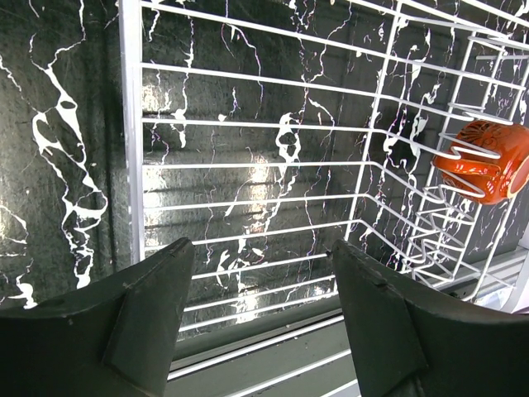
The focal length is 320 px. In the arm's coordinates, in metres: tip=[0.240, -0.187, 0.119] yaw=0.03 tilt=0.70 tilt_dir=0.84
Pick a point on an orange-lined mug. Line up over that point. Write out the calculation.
Orange-lined mug: pixel (500, 177)
Spot straight below the gripper: (188, 178)
Error right in the picture ≈ 0.255 m
Error up in the picture ≈ -0.011 m
Picture right, in the arm's axes = (cos(yaw), sin(yaw)) = (cos(0.03), sin(0.03)) = (1.000, 0.030)
Picture up, in the arm's axes = (-sin(yaw), cos(yaw)) = (-0.030, 1.000)
Move = error right × picture right + error up × picture up = 0.255 × (1.000, 0.030) + (-0.011) × (-0.030, 1.000) = (0.255, -0.003) m
Goal = tip + move = (0.240, -0.187) + (0.255, -0.003) = (0.495, -0.190) m
Distance to move = √(0.255² + (-0.003)²) = 0.255 m
Lined up already (within 0.02 m)? 0.255 ≥ 0.02, so no
